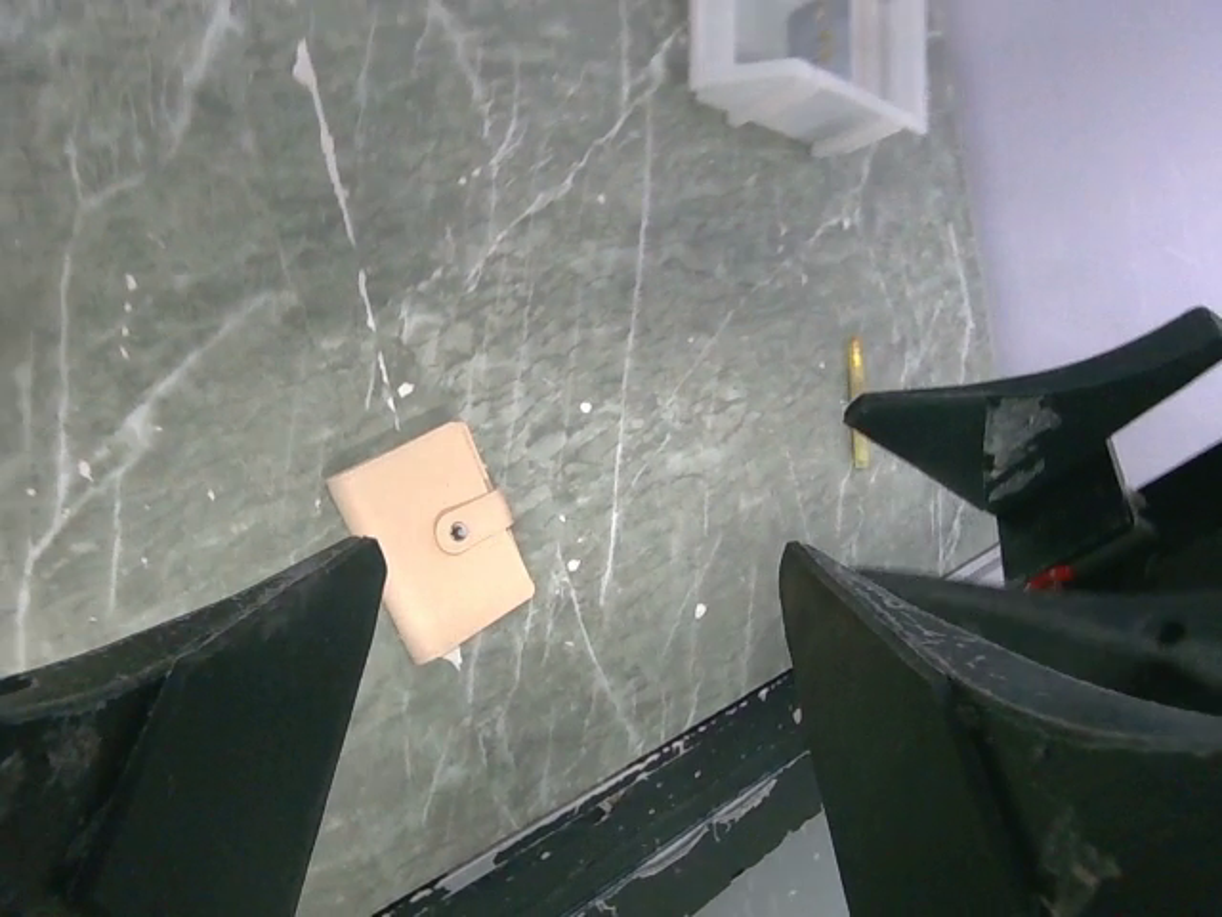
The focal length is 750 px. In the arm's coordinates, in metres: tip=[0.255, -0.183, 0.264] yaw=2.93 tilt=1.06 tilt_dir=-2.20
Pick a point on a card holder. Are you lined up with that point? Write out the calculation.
Card holder: at (422, 497)
Going straight down, the gripper lands at: (303, 526)
Gap right in the image ≈ 0.053 m
Gap up in the image ≈ 0.014 m
Image right, in the arm's axes = (cos(yaw), sin(yaw)) = (cos(2.93), sin(2.93)) = (-0.978, 0.210)
Image up, in the arm's axes = (-sin(yaw), cos(yaw)) = (-0.210, -0.978)
Move = gap right × image right + gap up × image up = 0.053 × (-0.978, 0.210) + 0.014 × (-0.210, -0.978) = (-0.055, -0.003) m
Goal = tip + move = (0.255, -0.183) + (-0.055, -0.003) = (0.200, -0.186) m
Distance to move = √((-0.055)² + (-0.003)²) = 0.055 m
Lined up (within 0.02 m)? 0.055 ≥ 0.02, so no
